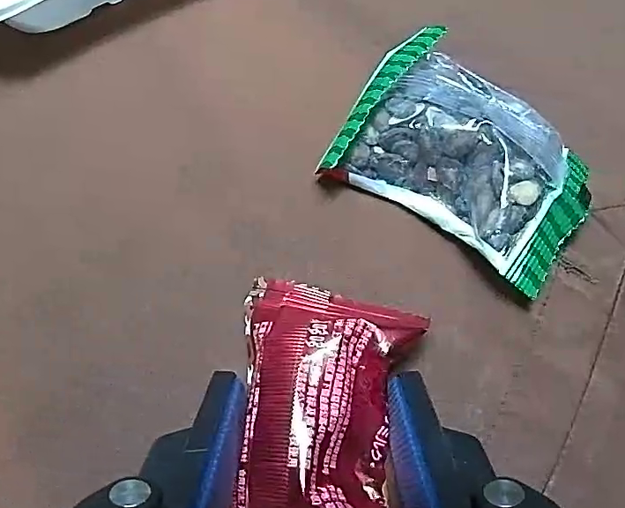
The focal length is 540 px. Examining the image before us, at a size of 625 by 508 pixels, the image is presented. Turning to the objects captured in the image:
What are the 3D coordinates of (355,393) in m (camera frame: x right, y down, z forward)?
(0.010, 0.032, 0.122)

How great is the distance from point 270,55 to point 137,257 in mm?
99

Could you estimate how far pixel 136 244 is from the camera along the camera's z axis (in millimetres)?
166

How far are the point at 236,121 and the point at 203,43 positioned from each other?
0.161ft

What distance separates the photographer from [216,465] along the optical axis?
0.285 ft

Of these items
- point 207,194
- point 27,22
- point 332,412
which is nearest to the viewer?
point 332,412

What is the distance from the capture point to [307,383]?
0.123 m

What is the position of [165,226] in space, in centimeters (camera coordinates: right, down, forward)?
(-4.7, -0.9, 16.9)

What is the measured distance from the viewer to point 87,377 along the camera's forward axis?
14.5cm

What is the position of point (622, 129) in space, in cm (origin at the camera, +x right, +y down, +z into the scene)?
(12.5, -5.0, 19.1)

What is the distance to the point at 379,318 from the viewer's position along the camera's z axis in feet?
0.451

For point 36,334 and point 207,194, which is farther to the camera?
point 207,194

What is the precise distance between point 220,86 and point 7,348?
0.397ft

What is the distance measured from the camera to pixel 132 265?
0.532 feet

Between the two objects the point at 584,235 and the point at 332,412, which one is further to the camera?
the point at 584,235

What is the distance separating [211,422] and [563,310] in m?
0.112

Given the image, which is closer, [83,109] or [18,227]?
[18,227]

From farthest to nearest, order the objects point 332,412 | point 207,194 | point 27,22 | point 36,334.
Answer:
point 27,22
point 207,194
point 36,334
point 332,412

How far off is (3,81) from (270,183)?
13.8 centimetres

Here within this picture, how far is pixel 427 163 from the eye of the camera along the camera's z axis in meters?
0.168

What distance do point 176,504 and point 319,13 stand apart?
0.205 meters

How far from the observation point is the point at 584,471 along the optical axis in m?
0.131

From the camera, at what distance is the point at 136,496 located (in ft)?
0.247
